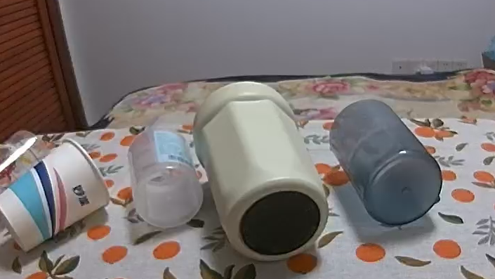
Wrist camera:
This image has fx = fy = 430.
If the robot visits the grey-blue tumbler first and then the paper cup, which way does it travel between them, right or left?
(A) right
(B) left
B
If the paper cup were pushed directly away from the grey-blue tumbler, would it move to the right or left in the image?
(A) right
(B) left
B
